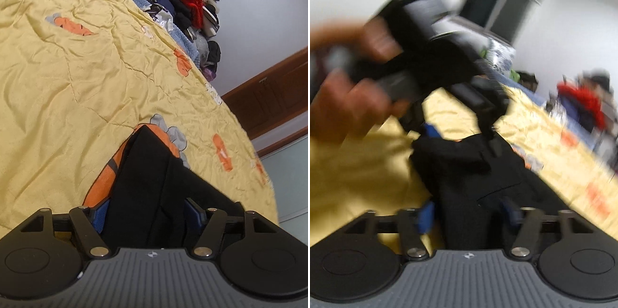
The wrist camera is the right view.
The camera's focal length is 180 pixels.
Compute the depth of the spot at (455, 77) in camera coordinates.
15.2 centimetres
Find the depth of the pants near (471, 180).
20.8 centimetres
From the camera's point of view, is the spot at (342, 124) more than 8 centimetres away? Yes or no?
yes
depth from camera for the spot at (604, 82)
146.3 centimetres
